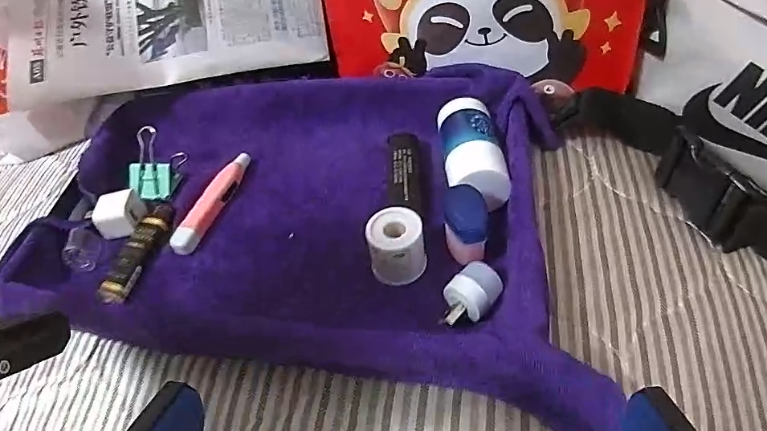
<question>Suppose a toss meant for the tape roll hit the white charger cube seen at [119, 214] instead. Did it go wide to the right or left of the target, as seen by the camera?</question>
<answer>left</answer>
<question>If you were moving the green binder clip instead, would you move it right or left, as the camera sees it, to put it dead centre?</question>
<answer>right</answer>
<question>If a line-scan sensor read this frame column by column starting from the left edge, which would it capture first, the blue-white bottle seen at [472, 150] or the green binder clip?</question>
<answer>the green binder clip</answer>
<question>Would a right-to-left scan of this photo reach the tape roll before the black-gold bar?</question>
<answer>yes</answer>
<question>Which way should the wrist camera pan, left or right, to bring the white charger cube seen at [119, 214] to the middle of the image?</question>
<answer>left</answer>
